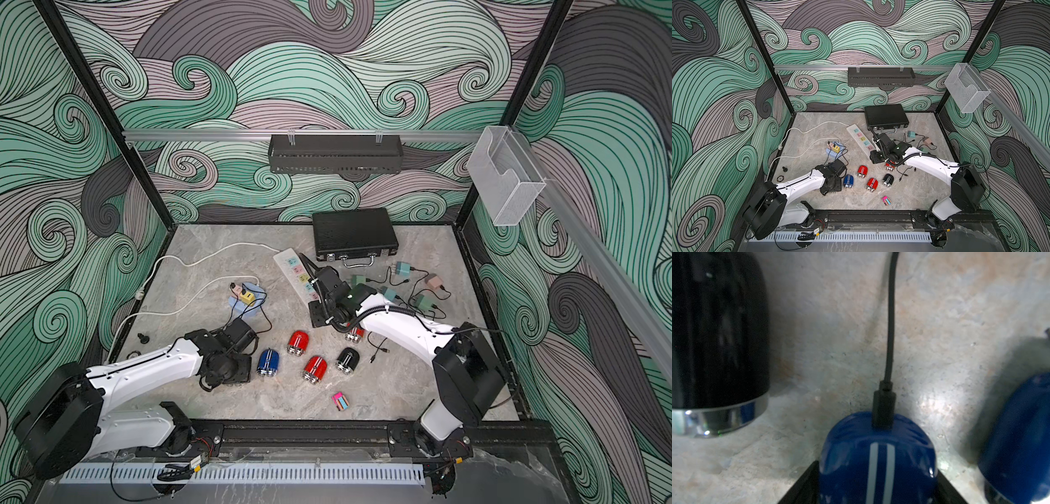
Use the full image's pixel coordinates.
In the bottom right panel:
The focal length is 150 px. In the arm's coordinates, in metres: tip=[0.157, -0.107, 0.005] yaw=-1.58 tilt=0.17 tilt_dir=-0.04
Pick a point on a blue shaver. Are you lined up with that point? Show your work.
Blue shaver: at (877, 451)
Where the gripper would land: (871, 464)
Gap right in the picture ≈ 0.003 m
Gap up in the picture ≈ 0.033 m
Picture right, in the arm's axes = (cos(yaw), sin(yaw)) = (cos(-1.58), sin(-1.58)) = (-0.009, -1.000)
Picture up, in the arm's axes = (-sin(yaw), cos(yaw)) = (1.000, -0.009)
Move = gap right * picture right + gap up * picture up = 0.003 * (-0.009, -1.000) + 0.033 * (1.000, -0.009) = (0.033, -0.003) m
New position = tip + move = (0.157, -0.107) + (0.033, -0.003) = (0.190, -0.110) m
Distance to move = sqrt(0.033^2 + (-0.003)^2) = 0.033 m
Lined up (within 0.02 m)? 0.033 >= 0.02, so no
